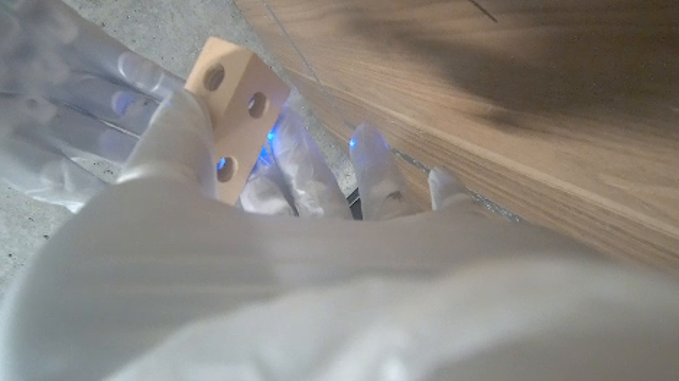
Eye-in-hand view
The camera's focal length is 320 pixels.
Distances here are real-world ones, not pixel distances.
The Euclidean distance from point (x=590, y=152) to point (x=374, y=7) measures 16.2 cm.
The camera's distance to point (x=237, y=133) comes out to 12.9 cm.
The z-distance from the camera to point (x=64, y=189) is 15.9 cm.
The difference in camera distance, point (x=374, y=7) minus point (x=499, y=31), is 7.5 cm.
